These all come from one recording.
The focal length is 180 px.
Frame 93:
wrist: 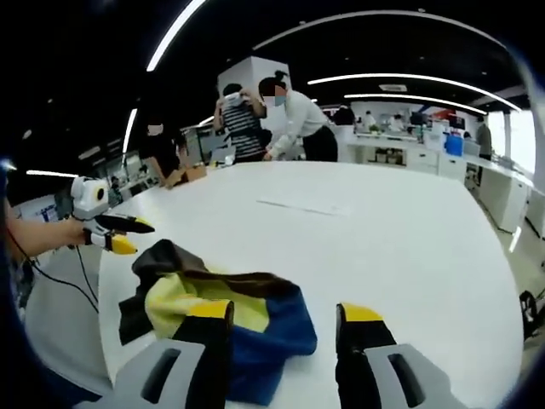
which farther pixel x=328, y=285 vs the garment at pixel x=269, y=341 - Pixel x=328, y=285.
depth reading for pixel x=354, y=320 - 79 mm.
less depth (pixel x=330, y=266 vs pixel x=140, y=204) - Pixel x=330, y=266.
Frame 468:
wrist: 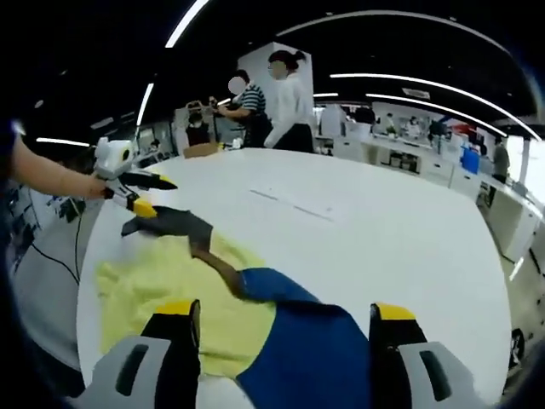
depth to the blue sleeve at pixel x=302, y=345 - 155 mm.
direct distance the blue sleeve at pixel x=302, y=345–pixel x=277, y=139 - 1267 mm.
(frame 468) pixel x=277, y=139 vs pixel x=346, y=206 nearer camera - Pixel x=346, y=206.
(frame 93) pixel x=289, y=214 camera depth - 469 mm.
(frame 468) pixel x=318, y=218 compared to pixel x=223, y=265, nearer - Pixel x=223, y=265.
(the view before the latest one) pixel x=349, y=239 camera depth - 332 mm.
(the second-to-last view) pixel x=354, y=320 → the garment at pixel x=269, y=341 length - 101 mm.
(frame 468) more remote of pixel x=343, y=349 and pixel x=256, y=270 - Pixel x=256, y=270.
